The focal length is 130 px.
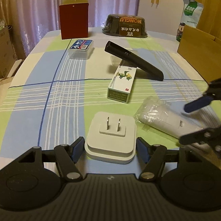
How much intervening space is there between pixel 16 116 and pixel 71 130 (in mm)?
115

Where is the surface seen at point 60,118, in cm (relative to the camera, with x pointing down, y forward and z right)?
(1.3, 19.3, -8.0)

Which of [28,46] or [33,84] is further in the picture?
[28,46]

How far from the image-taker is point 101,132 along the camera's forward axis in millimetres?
143

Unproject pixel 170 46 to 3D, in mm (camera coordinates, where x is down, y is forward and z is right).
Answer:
(-273, 453, 259)

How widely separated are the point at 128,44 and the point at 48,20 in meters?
1.22

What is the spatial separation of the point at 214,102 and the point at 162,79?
15.9 centimetres

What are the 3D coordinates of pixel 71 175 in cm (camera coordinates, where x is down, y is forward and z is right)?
(3.5, 6.1, -2.1)

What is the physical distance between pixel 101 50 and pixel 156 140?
1.010 ft

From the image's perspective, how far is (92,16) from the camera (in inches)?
43.85

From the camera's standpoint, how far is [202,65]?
309 mm

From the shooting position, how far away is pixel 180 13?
523 mm

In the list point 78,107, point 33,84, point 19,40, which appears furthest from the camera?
point 19,40

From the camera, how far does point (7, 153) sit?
14.0 cm

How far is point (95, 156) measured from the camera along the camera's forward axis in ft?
0.46

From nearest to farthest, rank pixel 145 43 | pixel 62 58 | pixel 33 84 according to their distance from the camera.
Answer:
1. pixel 33 84
2. pixel 62 58
3. pixel 145 43

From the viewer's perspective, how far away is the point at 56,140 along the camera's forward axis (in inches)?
6.59

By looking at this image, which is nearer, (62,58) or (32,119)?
(32,119)

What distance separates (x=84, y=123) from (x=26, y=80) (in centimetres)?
19.8

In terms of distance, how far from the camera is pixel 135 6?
3.386 ft

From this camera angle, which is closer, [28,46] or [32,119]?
[32,119]

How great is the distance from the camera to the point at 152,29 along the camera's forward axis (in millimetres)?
912

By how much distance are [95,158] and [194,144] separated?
15.2cm
